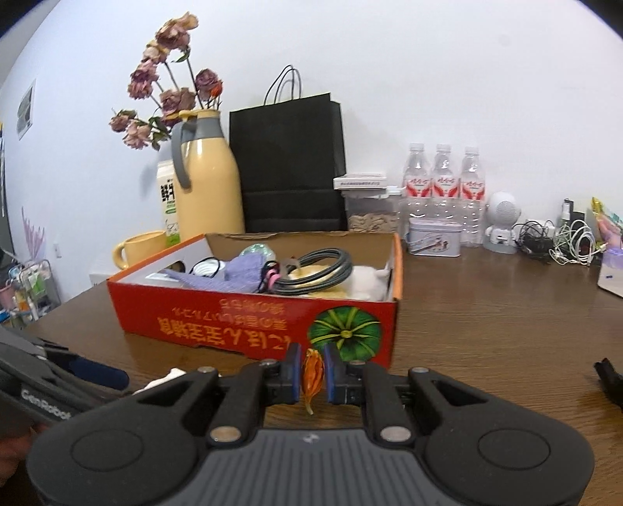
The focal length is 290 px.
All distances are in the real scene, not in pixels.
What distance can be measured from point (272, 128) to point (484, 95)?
497 millimetres

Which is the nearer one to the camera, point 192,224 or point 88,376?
point 88,376

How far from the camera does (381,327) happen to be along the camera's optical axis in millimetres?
211

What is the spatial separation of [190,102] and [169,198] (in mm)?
234

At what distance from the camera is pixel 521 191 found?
0.53 m

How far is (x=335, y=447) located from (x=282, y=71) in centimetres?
78.1

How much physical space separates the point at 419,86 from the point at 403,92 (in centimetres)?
4.4

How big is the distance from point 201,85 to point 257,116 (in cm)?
14.8

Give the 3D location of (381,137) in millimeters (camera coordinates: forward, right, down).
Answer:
(596, 158, -329)

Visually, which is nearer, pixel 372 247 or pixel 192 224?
pixel 372 247

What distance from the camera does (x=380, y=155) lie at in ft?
2.01

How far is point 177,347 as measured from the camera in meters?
0.28

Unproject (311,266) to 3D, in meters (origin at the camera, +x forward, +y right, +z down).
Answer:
(0.315, -0.001, -0.016)

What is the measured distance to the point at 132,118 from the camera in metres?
0.58

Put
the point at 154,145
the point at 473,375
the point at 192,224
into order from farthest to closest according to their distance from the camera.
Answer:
the point at 154,145, the point at 192,224, the point at 473,375

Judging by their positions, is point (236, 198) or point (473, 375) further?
point (236, 198)

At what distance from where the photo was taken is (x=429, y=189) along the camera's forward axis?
1.845ft

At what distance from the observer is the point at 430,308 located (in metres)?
0.34

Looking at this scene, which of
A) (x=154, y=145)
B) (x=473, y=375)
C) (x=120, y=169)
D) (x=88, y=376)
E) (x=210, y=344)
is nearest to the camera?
(x=88, y=376)

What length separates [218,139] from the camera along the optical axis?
496 millimetres

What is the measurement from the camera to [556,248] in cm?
47.5

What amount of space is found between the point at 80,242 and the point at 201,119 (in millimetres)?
1100

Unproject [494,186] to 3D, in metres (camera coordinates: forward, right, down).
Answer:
(0.553, 0.425, -0.221)
